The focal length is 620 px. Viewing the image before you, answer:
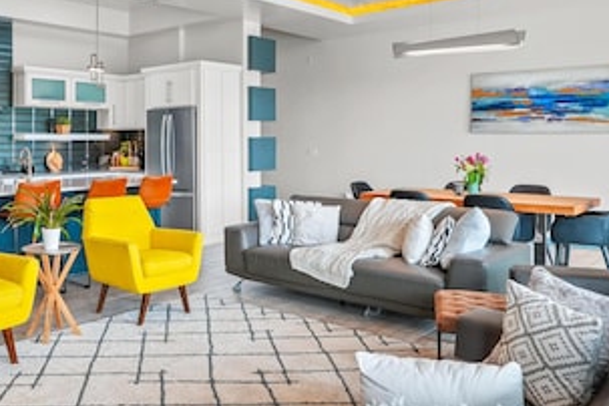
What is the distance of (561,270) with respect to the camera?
328 centimetres

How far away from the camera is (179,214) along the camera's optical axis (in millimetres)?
7321

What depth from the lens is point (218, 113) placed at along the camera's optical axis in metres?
7.44

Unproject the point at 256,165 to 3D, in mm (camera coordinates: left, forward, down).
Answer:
(656, 8102, -492)

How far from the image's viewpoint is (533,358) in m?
2.19

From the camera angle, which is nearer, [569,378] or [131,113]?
[569,378]

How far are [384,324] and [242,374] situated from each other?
4.48 feet

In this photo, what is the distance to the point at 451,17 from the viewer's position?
7982 millimetres

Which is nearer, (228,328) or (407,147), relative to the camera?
(228,328)

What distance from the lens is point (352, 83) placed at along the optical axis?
9193mm

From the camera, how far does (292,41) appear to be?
32.1ft

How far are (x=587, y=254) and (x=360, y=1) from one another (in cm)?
383

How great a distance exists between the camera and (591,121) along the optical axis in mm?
7586

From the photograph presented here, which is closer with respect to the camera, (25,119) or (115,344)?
(115,344)

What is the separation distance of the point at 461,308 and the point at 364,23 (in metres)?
5.80

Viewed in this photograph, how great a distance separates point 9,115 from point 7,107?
0.13 meters

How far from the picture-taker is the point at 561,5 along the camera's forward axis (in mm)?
7510

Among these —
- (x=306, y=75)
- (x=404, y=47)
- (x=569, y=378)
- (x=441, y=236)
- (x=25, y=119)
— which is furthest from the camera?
(x=306, y=75)

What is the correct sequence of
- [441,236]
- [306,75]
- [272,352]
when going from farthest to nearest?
[306,75] > [441,236] > [272,352]

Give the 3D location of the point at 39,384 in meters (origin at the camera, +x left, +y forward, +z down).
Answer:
(1.35, 3.05, 0.93)

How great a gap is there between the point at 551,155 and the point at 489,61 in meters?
1.34

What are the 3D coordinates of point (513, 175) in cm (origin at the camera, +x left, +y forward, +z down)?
(-243, 804, -35)

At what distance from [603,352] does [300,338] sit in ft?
6.78
